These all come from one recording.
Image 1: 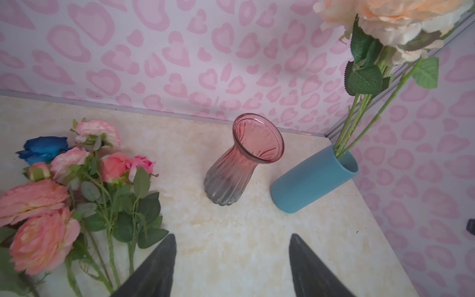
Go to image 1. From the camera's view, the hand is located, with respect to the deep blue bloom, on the right.
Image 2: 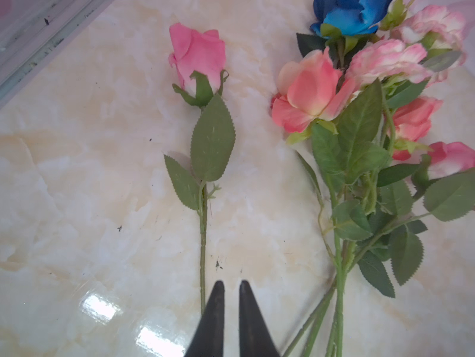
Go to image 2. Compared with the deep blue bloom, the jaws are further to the left in the image.
